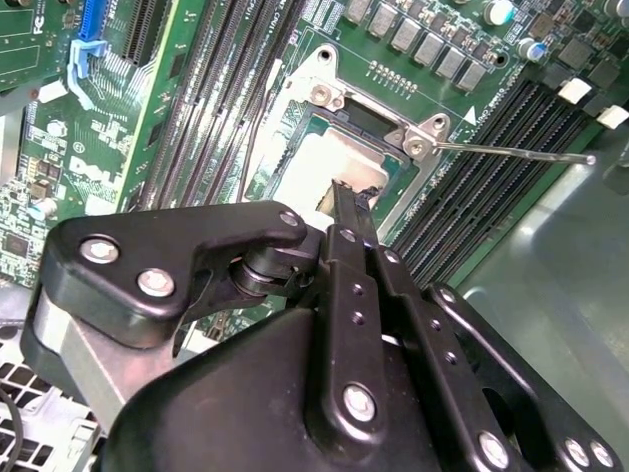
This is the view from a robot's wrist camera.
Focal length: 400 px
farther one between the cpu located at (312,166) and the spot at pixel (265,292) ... The cpu located at (312,166)
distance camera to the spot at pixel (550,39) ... 15.0 cm
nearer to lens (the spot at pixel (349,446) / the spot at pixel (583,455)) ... The spot at pixel (349,446)
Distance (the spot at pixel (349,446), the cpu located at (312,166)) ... 13.2 cm
